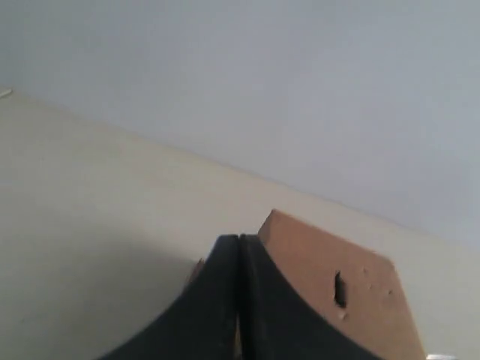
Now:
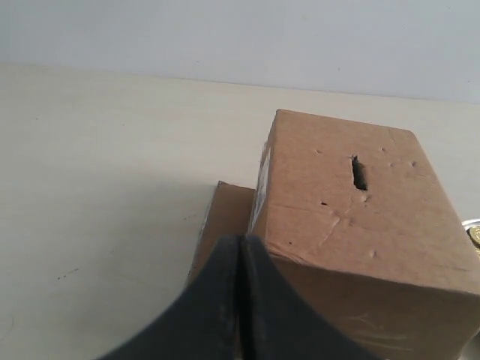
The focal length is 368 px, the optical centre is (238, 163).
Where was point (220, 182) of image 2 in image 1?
[201, 260]
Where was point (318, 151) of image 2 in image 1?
[306, 259]
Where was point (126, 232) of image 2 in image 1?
[101, 293]
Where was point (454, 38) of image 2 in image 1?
[437, 182]
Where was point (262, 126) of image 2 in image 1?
[253, 217]
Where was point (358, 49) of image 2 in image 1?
[351, 169]
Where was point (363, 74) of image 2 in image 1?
[352, 192]
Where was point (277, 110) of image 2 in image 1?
[273, 210]
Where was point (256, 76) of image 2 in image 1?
[256, 169]
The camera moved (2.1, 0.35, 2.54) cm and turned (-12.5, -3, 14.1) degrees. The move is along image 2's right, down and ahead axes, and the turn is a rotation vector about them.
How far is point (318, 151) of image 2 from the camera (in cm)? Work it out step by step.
Same point in image 1: (306, 259)
Lens distortion: small
Without the rotation = (306, 259) rotated by (12.5, 3, -14.1) degrees = (335, 157)
Parallax in x = 335 - 318 = 17 px
Pixels from centre = 335 - 238 = 97 px
Depth = (focal length × move right - pixels from centre × move ahead) / parallax = (368 × 2.1 - 97 × 2.54) / 17 = (772.8 - 246.38) / 17 = 526.42 / 17 = 31.0 cm
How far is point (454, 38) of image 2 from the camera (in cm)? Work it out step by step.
Same point in image 1: (437, 182)
Lens distortion: small
Without the rotation = (437, 182) rotated by (12.5, 3, -14.1) degrees = (457, 46)
Parallax in y = 46 - 38 = 8 px, too small to triangulate
Depth by eye ≈ 63.0 cm
